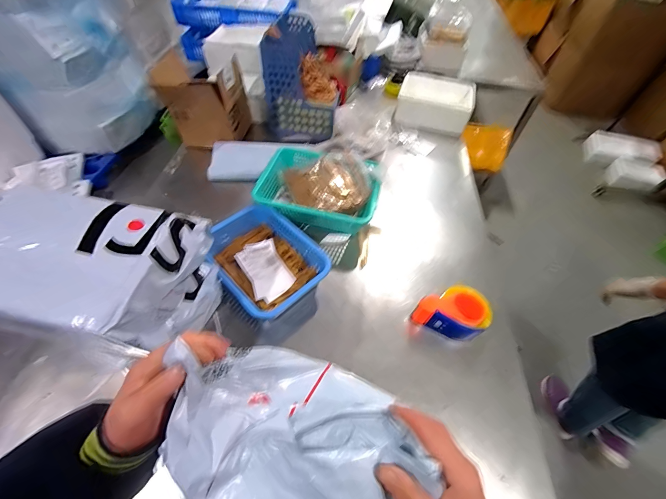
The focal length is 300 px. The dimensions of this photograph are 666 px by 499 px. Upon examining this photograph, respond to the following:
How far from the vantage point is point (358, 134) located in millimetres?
1106

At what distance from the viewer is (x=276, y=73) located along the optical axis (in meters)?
1.024

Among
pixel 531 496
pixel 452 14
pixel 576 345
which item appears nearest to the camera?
pixel 531 496

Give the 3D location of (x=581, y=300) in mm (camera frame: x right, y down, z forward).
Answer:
(1062, 218, 1295)

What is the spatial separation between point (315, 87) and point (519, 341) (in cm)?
140.2

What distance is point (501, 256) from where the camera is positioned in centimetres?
172.8

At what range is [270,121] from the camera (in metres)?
1.183

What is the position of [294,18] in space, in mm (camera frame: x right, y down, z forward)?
(-144, -856, 1126)

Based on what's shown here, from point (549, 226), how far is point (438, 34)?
131.5 centimetres

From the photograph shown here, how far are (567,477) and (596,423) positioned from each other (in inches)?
9.93

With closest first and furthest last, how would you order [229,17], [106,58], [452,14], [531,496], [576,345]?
[531,496] → [576,345] → [452,14] → [229,17] → [106,58]

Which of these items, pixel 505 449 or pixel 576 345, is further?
pixel 576 345

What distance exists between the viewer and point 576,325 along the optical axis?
1.294 m

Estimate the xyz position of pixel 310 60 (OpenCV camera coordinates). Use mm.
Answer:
(-81, -694, 1113)

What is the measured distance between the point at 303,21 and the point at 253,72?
0.288m

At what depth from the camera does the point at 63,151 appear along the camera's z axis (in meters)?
1.896

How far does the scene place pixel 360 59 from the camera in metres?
1.374

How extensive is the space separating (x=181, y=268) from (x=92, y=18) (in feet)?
6.336

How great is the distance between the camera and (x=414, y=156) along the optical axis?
1.136 metres

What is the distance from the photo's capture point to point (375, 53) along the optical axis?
139.0 centimetres

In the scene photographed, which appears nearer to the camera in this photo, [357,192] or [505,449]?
[505,449]

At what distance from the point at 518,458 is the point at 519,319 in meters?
1.003

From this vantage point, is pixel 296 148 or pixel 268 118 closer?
pixel 296 148
